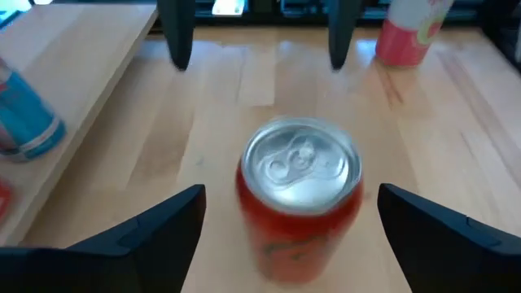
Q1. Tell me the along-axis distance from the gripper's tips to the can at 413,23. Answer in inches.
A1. The can at 413,23: 10in.

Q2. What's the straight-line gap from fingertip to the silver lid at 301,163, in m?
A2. Estimated at 0.02m.

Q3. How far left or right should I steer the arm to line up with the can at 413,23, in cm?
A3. 17cm to the right or so.

